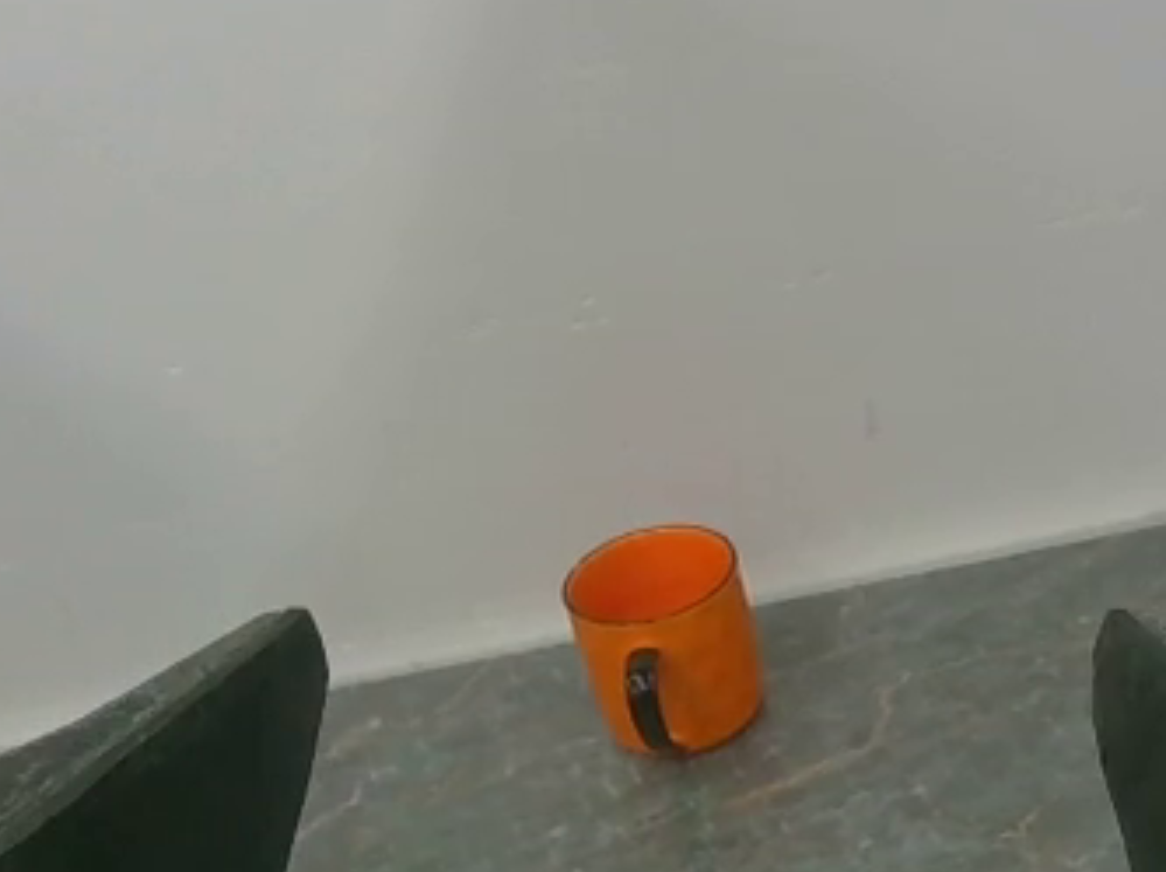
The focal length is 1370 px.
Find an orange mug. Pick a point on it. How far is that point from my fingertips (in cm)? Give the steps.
Where the fingertips would meet: pixel (704, 646), depth ≈ 14.9 cm
Orange mug: pixel (684, 646), depth ≈ 63.8 cm
Ahead = object depth - fingertip depth = 63.8 - 14.9 = 48.9 cm
Right of the fingertips ≈ -1.6 cm
Down from the fingertips ≈ 6.8 cm
Straight-line distance = √(ahead² + right² + down²) = √(48.9² + (-1.6)² + 6.8²) = 49.4 cm
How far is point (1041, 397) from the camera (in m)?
0.783
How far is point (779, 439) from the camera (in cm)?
78.6
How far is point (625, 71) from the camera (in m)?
0.695
